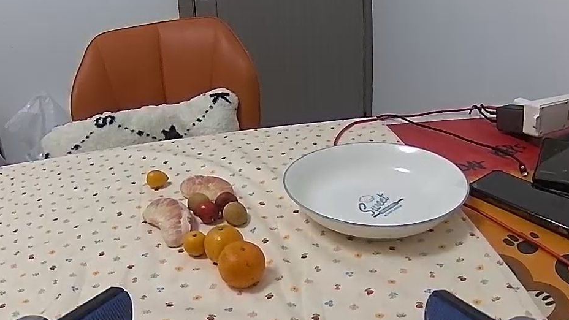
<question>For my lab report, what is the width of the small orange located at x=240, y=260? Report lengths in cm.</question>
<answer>4.2</answer>
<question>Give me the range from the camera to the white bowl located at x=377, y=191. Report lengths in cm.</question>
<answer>54.2</answer>
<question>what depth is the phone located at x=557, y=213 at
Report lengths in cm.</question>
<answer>45.4</answer>
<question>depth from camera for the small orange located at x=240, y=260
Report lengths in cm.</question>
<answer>39.3</answer>
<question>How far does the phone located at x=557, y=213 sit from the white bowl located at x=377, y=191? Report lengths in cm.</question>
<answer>22.2</answer>
